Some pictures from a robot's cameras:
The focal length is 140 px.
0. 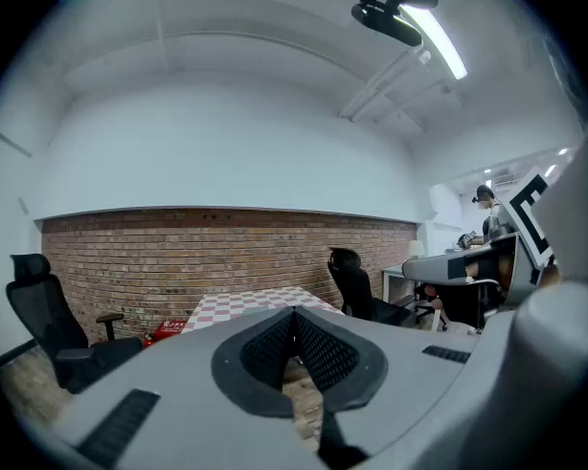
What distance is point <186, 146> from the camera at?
89 cm
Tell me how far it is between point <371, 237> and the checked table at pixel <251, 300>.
154 cm
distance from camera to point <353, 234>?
159 cm
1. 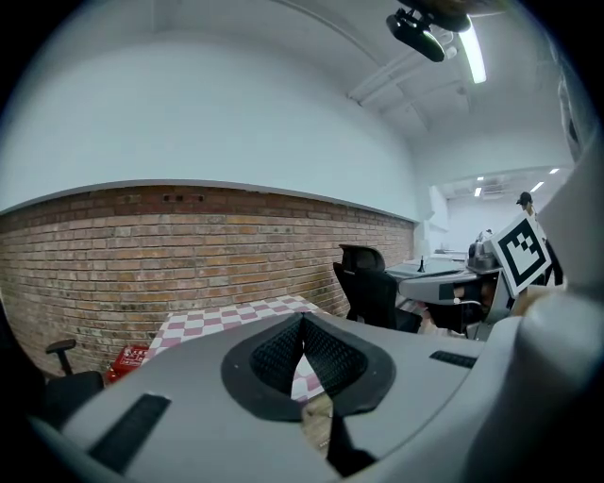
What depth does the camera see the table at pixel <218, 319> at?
60 cm
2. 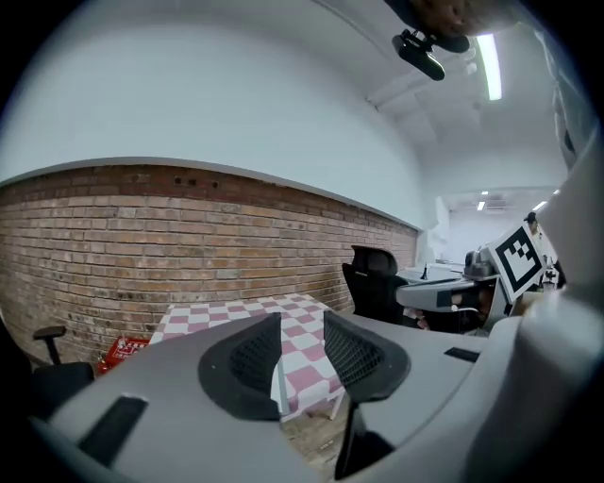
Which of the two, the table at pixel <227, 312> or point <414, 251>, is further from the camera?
Point <414, 251>
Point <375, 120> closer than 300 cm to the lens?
Yes
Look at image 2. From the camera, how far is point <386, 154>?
128 cm
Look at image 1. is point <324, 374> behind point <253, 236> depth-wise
No
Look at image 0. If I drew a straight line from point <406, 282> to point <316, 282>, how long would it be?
177 cm
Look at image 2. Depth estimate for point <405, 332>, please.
7 cm
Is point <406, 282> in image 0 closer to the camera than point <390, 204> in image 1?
No
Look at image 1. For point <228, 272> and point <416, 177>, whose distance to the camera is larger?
Point <416, 177>
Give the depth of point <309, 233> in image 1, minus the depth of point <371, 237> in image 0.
-67 cm
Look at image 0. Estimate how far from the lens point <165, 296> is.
87 cm
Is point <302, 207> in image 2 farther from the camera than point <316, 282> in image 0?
No
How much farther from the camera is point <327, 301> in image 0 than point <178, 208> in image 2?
83 cm
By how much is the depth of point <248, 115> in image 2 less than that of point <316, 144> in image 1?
34 cm
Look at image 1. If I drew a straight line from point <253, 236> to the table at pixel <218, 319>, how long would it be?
49 cm
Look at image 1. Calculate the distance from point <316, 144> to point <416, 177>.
246 cm
